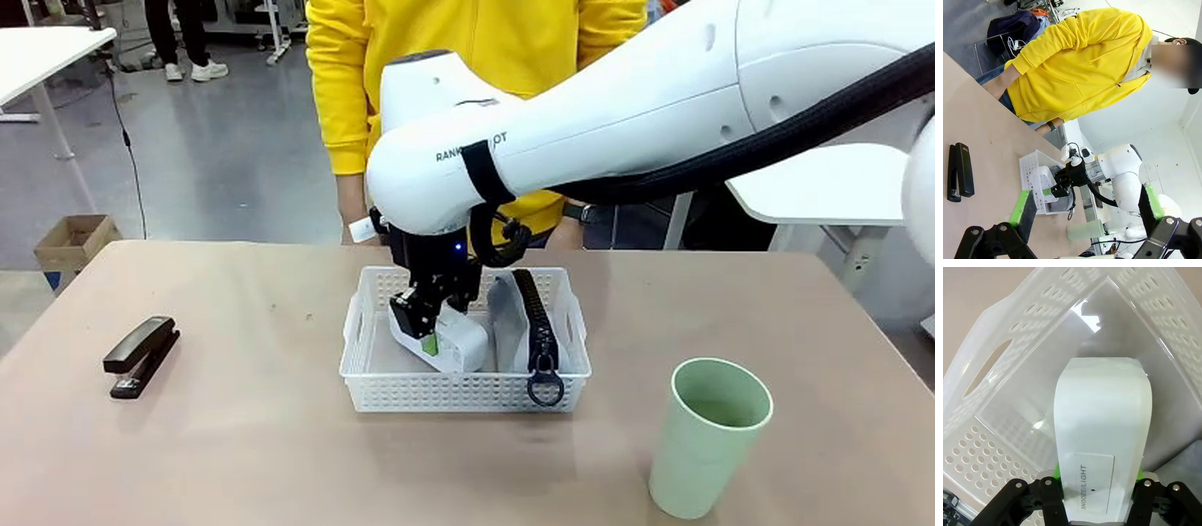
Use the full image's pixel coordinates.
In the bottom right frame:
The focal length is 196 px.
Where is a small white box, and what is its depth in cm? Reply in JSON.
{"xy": [1103, 428], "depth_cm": 8.7}
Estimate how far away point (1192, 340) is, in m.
0.09
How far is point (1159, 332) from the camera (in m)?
0.14
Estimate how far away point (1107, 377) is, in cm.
8.8
